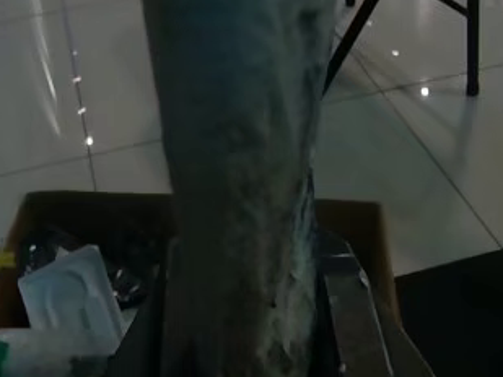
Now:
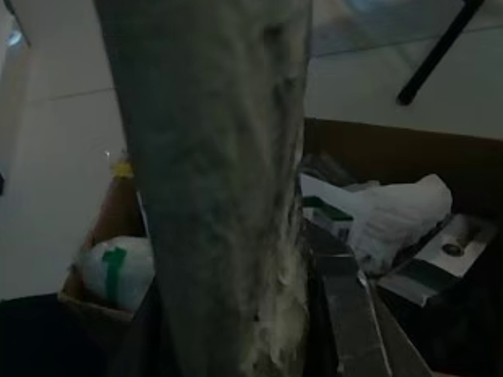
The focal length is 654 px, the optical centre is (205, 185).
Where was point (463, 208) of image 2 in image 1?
hidden
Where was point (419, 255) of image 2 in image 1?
hidden
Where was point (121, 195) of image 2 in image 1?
[0, 287]
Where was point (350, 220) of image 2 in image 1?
hidden
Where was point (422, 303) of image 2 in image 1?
hidden
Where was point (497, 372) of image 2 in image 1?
out of view
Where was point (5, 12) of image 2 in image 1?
out of view
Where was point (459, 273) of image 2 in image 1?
hidden
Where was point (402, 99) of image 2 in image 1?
hidden
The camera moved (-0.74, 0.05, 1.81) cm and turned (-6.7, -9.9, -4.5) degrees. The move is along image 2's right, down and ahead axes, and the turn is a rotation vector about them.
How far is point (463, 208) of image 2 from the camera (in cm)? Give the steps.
Same point in image 1: hidden, so can't triangulate
Estimated depth: about 66.5 cm
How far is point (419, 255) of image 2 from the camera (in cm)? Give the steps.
Same point in image 1: hidden, so can't triangulate
Estimated depth: about 60.9 cm
